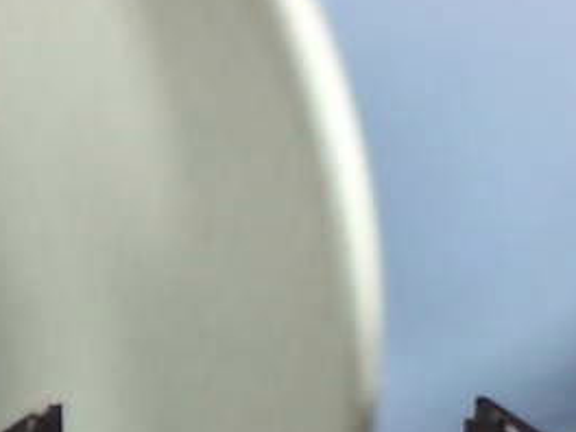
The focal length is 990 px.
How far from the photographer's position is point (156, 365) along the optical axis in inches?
7.22

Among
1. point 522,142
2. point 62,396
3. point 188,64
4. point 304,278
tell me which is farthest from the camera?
point 522,142

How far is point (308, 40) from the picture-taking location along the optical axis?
0.13 m

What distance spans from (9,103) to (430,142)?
0.414 feet

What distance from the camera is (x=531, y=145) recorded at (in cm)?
26.8

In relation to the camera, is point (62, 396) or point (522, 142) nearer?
point (62, 396)

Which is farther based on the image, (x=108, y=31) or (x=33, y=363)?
(x=33, y=363)

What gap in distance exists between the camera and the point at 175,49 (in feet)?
0.56

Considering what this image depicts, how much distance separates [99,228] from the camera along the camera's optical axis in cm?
19.5

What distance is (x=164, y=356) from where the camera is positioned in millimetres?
181

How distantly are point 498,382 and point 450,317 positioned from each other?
0.077ft

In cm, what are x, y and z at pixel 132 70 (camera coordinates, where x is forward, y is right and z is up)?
(18.3, -2.9, 2.7)

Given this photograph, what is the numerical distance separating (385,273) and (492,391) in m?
0.05

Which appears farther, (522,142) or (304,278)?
(522,142)

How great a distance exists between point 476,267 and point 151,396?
4.84 inches

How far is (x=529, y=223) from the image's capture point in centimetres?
26.8

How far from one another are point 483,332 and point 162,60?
138mm

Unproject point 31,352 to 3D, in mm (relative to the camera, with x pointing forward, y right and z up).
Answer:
(216, -56, -30)

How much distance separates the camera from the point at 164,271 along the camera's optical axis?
0.18 m

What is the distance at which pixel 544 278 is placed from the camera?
264 millimetres

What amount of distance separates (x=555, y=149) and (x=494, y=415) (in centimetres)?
15.2

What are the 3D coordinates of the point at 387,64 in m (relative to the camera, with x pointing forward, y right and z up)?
(0.293, 0.029, 0.045)

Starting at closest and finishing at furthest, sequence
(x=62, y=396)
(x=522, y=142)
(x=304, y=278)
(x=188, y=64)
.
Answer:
(x=304, y=278) < (x=188, y=64) < (x=62, y=396) < (x=522, y=142)
